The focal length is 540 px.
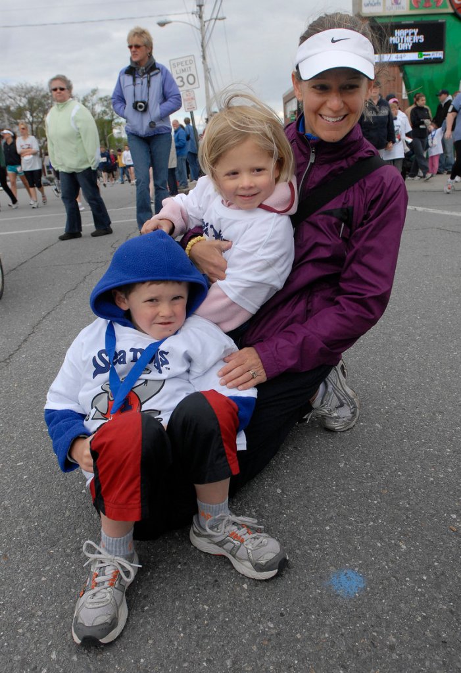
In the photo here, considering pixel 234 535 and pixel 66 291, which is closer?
pixel 234 535

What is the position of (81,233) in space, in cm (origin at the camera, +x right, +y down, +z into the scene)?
(-209, -144, 763)

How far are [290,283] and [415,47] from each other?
16.1 meters

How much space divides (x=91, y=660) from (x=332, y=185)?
1.64m

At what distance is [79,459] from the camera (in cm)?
162

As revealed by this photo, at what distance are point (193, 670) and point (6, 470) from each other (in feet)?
4.13

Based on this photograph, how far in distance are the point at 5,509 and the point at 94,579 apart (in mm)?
663

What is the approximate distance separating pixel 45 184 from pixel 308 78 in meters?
32.3

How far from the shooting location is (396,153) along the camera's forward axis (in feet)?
31.3

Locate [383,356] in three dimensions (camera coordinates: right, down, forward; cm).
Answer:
(88, 11, 314)

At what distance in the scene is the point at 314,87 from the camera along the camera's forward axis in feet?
6.11

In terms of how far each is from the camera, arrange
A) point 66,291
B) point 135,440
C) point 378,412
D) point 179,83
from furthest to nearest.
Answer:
point 179,83 > point 66,291 > point 378,412 > point 135,440

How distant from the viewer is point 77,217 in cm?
751

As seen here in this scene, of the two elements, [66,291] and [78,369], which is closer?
[78,369]

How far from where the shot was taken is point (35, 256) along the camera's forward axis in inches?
257

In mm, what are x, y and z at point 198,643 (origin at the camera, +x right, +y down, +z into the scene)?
(-83, 807, 1434)

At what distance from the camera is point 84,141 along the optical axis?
22.6 feet

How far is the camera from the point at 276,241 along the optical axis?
6.15 feet

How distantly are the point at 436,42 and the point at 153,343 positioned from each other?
1696 centimetres

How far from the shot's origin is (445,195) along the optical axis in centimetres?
995

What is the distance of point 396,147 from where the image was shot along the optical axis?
9586 millimetres

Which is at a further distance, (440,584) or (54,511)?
(54,511)

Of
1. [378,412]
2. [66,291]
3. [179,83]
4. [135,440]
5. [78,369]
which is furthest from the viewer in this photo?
[179,83]
